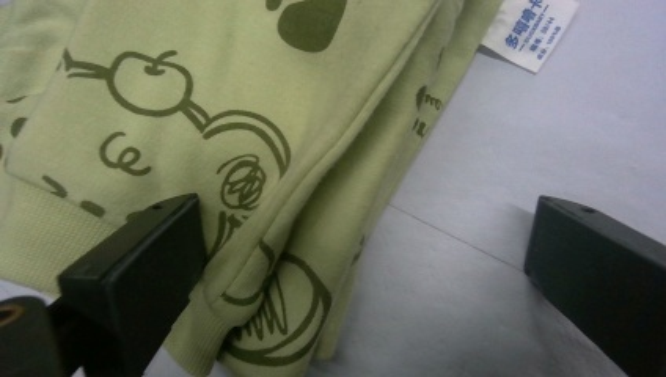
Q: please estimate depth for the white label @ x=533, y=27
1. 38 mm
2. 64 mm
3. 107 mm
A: 3
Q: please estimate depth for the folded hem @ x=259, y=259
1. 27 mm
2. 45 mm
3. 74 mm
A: 3
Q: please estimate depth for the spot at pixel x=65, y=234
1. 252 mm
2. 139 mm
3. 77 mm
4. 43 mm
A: 3
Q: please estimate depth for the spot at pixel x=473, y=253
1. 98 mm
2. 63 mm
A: 1
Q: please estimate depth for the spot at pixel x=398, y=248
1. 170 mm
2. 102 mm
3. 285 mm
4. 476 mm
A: 2
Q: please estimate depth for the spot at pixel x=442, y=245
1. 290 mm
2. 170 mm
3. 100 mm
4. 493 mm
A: 3
